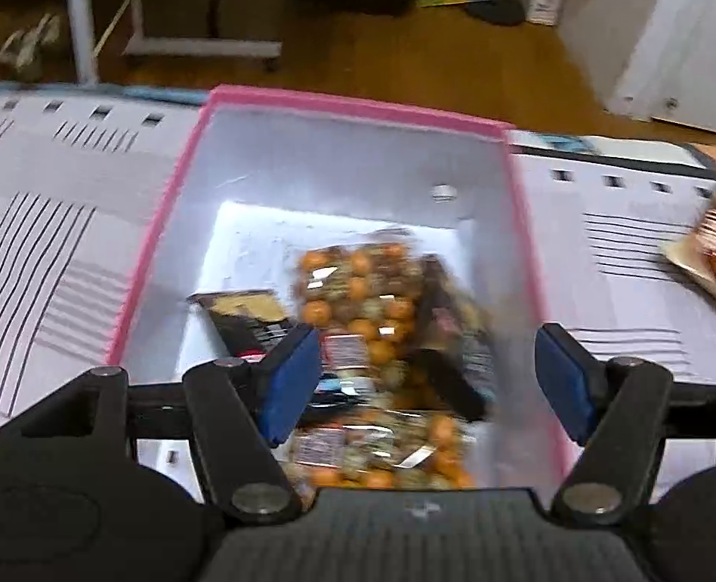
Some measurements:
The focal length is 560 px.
Question: How far apart, point to point, are the pink box at (341, 108) and pixel (236, 50)? In centimeters, please. Answer in JSON.
Answer: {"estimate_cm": 99.5}

Question: what is distance of pixel (383, 235) to the camera
In centimeters, please. Answer in JSON.
Answer: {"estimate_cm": 42.3}

Question: Please compare the pink box at (341, 108) and pixel (236, 50) and say which is nearer to the camera. Answer in JSON.
Answer: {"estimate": "pink box at (341, 108)"}

